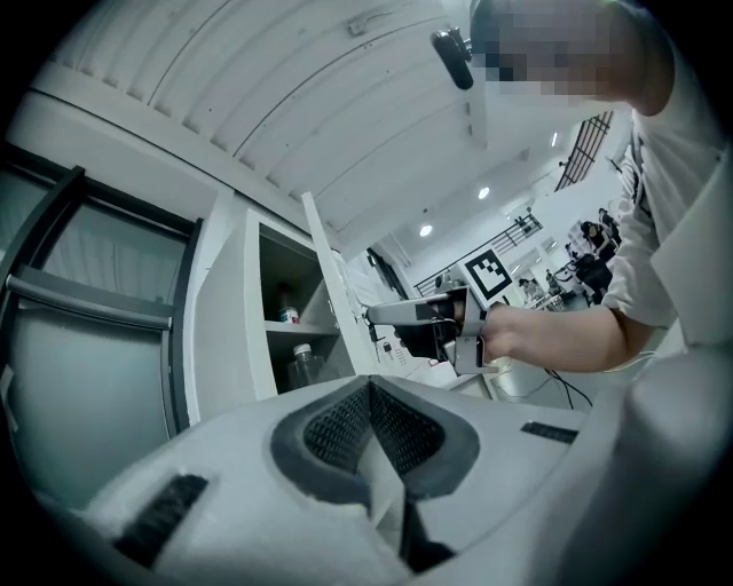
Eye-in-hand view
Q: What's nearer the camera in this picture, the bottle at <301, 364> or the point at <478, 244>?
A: I'd say the bottle at <301, 364>.
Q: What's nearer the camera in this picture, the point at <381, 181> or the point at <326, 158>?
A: I'd say the point at <326, 158>.
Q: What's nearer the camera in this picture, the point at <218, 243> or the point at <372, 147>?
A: I'd say the point at <218, 243>.
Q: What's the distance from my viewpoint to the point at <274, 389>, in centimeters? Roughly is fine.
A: It's roughly 19 cm from the lens.
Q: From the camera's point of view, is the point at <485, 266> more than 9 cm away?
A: Yes.
